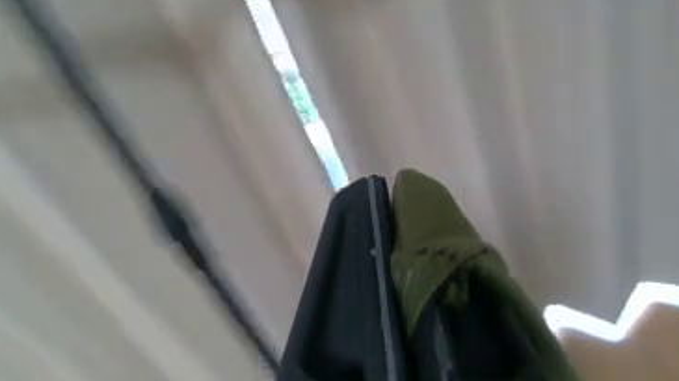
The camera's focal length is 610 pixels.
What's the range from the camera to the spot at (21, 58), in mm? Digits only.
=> 725
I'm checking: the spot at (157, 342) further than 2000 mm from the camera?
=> no
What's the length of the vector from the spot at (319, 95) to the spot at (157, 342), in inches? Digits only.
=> 23.5
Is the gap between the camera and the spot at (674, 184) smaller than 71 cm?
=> no
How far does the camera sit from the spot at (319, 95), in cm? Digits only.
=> 77.9
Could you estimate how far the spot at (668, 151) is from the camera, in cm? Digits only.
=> 91.3
